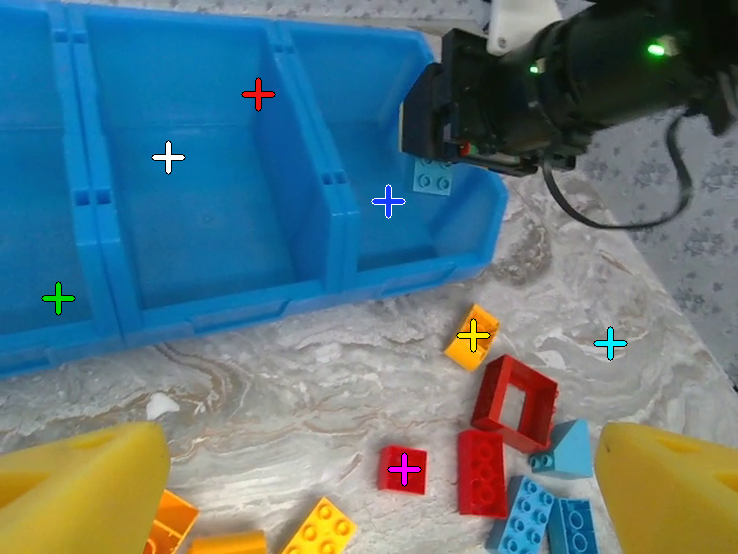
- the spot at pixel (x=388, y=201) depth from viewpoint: 47.7 cm
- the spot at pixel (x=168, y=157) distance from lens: 41.5 cm
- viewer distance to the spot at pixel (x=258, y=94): 42.5 cm
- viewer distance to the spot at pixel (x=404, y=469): 34.1 cm
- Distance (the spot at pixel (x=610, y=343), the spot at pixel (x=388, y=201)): 29.1 cm
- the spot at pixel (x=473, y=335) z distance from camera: 41.6 cm
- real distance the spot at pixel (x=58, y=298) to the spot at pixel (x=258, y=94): 24.5 cm
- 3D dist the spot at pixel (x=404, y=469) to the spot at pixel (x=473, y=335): 13.7 cm
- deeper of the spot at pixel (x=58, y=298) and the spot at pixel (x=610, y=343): the spot at pixel (x=610, y=343)
